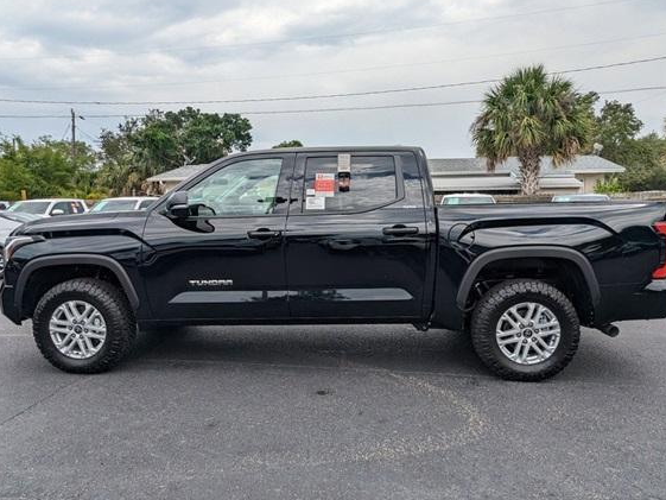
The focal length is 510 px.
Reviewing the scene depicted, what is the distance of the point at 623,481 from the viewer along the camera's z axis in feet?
8.92

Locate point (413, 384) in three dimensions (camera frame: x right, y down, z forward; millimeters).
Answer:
(659, 1095, 4145)

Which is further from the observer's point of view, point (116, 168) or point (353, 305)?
point (116, 168)

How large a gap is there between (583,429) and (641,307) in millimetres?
1289

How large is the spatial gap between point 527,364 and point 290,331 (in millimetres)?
2603

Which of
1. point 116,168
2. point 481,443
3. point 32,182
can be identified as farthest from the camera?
point 116,168

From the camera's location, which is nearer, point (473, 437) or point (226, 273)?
point (473, 437)

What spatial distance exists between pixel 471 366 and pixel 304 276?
173cm

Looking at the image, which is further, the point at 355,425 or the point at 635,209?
the point at 635,209

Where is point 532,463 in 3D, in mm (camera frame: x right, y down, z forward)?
(1148, 1229, 2913)

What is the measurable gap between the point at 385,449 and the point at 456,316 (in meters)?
1.46

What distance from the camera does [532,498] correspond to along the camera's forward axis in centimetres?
259

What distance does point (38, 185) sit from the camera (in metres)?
31.9

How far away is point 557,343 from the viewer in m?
4.07

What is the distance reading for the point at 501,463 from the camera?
9.60 ft

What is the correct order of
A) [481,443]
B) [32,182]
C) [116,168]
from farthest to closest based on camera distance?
[116,168] > [32,182] > [481,443]

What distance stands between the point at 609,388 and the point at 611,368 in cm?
54

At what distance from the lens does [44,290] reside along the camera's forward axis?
464 cm

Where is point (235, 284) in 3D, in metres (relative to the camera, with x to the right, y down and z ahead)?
(-0.81, 0.29, 4.26)

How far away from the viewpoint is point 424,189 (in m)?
4.27

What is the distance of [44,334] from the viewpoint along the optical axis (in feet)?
14.5

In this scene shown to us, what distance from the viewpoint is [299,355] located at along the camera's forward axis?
4903 mm

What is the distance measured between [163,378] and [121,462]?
1.39 metres
